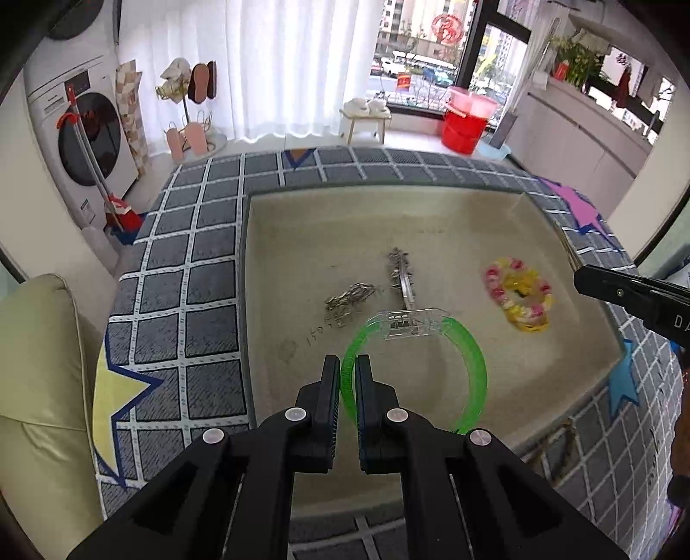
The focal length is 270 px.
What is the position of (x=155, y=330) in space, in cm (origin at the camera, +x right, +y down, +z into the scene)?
(-13.2, 2.5, 14.7)

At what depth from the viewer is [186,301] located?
162 millimetres

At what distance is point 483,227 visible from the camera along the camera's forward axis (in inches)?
9.20

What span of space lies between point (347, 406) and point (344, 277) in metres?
0.091

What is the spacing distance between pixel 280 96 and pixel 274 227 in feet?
5.165

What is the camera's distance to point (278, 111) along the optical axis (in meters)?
1.321

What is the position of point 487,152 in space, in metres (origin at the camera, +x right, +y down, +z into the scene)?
(1.037, -1.052, 1.567)

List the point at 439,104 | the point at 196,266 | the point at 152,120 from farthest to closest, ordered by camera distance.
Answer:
the point at 439,104 → the point at 152,120 → the point at 196,266

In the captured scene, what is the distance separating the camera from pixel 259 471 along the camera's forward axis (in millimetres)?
53

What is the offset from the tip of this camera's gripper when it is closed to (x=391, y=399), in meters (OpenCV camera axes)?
(0.016, 0.003, -0.042)

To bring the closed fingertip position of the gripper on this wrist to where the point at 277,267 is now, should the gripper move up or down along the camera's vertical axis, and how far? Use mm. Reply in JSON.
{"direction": "up", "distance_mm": 54}

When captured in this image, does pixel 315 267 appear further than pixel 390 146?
No

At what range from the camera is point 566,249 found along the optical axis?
0.200 m

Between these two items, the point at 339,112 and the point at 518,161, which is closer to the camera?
the point at 339,112

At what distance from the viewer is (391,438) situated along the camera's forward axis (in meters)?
0.071

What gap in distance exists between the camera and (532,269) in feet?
0.663

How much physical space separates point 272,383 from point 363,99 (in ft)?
5.377

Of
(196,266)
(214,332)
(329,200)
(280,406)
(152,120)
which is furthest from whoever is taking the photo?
(152,120)

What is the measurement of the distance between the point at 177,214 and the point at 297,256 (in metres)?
0.137

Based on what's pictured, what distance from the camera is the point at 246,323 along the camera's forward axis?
0.418ft

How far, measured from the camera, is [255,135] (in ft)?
4.677

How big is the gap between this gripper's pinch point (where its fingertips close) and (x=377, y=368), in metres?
0.026

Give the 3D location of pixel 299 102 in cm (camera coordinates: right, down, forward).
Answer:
(-29.2, -117.4, 129.9)

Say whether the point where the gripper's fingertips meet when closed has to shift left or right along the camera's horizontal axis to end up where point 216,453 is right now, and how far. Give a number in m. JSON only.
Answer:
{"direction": "left", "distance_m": 0.036}

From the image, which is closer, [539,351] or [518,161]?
[539,351]

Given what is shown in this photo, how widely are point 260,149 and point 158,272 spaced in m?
1.492

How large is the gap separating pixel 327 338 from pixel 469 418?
92mm
